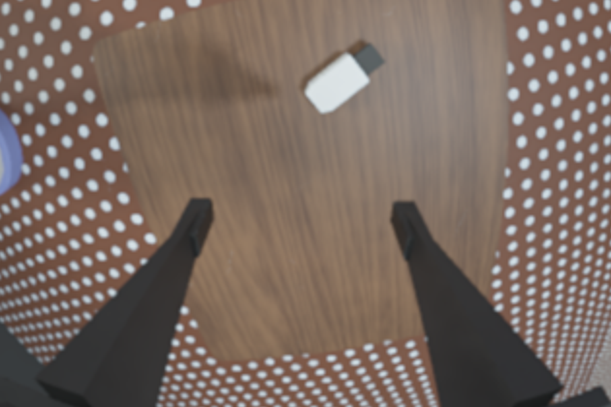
Sideways distance, fingertips to the plug, in millimeters? Leave out the unit. Count right as positive.
27

How far left or right should I steer the arm to line up with the spot at pixel [14, 123], in millimeters? Leave out the unit. Use signs: + is right.
-263

Is the TCP nearer the spot at pixel [76, 237] or the spot at pixel [33, 235]?
spot at pixel [76, 237]

According to the camera on the gripper, do we move up or down to point at the plug?
up

